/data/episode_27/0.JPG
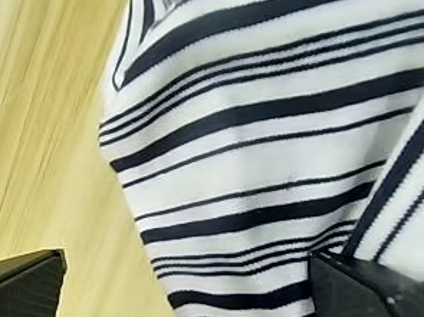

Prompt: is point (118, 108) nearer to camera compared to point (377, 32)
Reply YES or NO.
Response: NO.

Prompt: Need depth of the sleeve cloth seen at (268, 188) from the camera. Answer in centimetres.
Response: 9.9 centimetres.

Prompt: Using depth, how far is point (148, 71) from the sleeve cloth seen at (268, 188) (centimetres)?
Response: 5.1 centimetres.

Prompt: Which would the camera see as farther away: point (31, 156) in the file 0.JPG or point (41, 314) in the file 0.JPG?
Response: Point (31, 156) in the file 0.JPG.

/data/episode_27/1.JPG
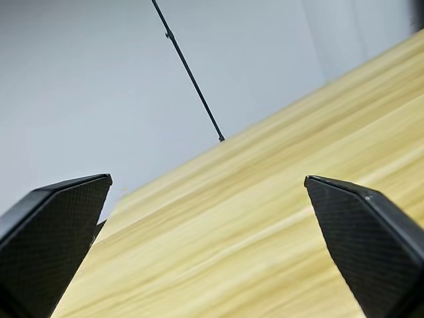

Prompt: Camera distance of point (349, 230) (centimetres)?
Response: 6.5 centimetres.

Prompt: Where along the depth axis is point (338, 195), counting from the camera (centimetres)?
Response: 7.1 centimetres.

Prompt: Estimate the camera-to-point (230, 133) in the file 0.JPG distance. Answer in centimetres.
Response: 10.6 centimetres.

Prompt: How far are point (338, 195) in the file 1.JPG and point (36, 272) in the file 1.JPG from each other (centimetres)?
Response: 9.3 centimetres.

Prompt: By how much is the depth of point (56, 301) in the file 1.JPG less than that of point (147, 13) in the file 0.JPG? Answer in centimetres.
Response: 8.4 centimetres.

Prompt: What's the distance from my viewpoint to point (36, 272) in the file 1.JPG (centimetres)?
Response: 5.0 centimetres.

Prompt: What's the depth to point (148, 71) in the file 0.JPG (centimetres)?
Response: 12.6 centimetres.

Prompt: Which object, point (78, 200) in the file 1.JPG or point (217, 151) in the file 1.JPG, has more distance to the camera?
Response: Point (217, 151) in the file 1.JPG.

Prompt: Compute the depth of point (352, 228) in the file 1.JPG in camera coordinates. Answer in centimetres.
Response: 6.4 centimetres.

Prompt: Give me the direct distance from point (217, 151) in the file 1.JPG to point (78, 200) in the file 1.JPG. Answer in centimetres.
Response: 85.0 centimetres.

